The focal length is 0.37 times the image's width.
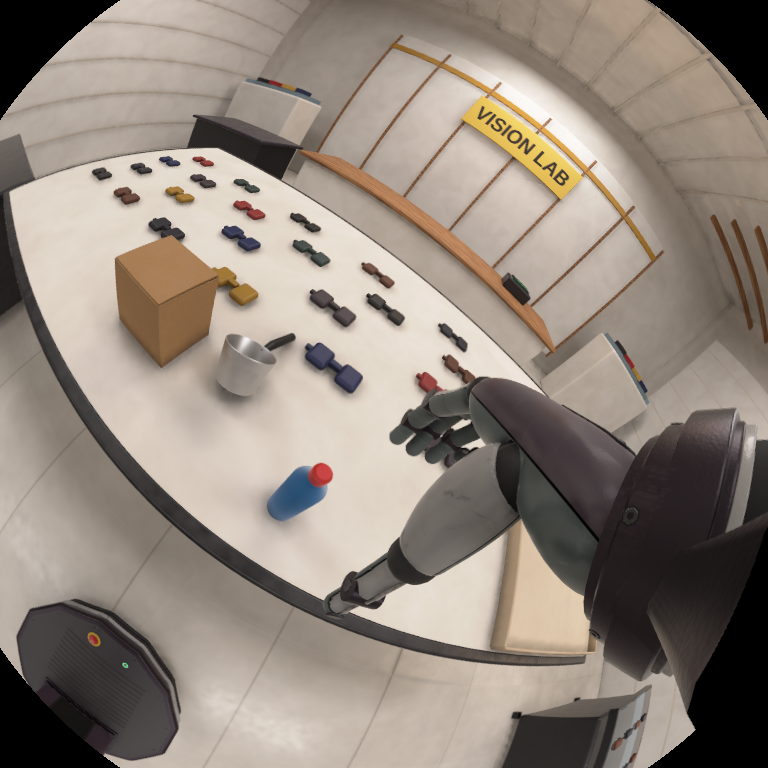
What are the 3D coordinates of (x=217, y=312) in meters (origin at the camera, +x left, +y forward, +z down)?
(0.400, 0.579, -0.172)

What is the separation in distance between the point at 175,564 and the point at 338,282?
4.127 feet

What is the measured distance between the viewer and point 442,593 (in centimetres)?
48.2

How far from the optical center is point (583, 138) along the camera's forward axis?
2.180 m

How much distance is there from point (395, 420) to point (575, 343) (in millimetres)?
4812

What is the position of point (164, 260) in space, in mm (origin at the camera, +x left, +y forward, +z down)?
(401, 368, -226)

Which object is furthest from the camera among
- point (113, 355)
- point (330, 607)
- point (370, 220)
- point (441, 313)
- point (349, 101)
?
point (349, 101)

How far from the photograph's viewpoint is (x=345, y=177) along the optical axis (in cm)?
229.3

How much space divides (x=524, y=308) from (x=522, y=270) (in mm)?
1279

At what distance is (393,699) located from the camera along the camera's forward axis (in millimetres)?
725

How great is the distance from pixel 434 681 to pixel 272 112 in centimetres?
587.7

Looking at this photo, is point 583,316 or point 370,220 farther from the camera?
point 583,316

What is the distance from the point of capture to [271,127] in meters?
2.545

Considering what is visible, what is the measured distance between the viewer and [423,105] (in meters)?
2.583

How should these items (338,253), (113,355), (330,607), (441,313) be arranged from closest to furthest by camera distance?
(330,607), (113,355), (338,253), (441,313)

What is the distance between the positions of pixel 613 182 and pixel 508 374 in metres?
3.951

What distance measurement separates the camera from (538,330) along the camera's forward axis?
8.529 feet

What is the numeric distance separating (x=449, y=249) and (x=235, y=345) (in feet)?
8.117

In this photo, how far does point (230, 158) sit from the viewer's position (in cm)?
117.8

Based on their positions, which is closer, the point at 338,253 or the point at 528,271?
the point at 338,253

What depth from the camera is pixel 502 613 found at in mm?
489

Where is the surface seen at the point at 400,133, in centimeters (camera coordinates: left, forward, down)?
(-24.2, 296.1, -367.6)
